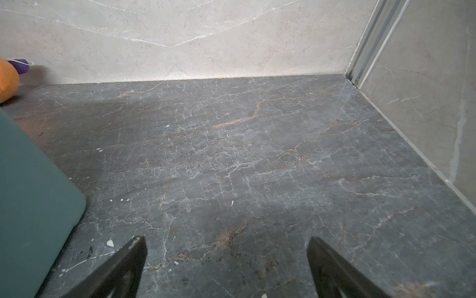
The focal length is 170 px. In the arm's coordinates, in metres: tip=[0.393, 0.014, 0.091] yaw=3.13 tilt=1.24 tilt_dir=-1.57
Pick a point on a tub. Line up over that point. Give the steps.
Tub: pixel (31, 193)
Going straight down, the gripper lands at: (232, 274)
Offset right in the picture ~ -0.172 m
Offset up in the picture ~ 0.043 m
Picture right, in the arm's axes = (cos(yaw), sin(yaw)) = (cos(3.13), sin(3.13)) = (-1.000, 0.012)
Picture up, in the arm's axes = (-sin(yaw), cos(yaw)) = (-0.012, -1.000)
Move = offset right * picture right + offset up * picture up = -0.172 * (-1.000, 0.012) + 0.043 * (-0.012, -1.000) = (0.171, -0.045) m
Goal = tip + move = (0.393, 0.014) + (0.171, -0.045) = (0.564, -0.031) m
Length of the move = sqrt(0.171**2 + (-0.045)**2) = 0.177 m
Already lined up (within 0.02 m)? 0.177 >= 0.02, so no
